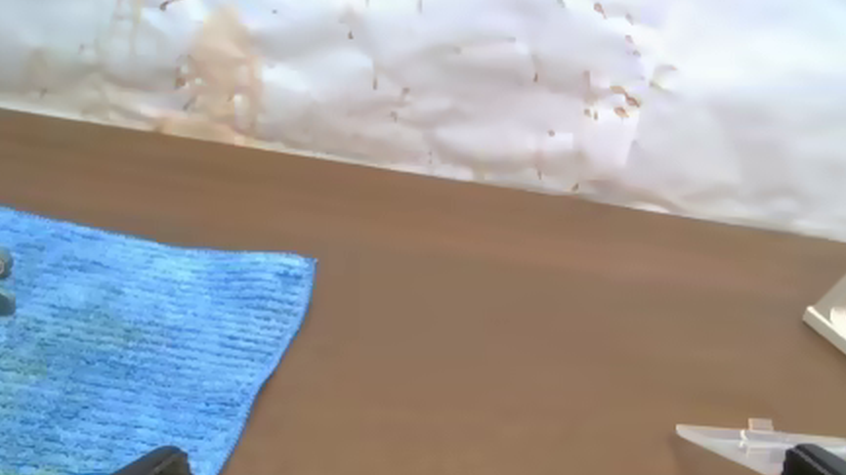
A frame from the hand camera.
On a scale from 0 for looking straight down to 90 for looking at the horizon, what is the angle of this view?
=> 61°.
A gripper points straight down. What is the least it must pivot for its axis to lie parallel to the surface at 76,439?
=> 89°.
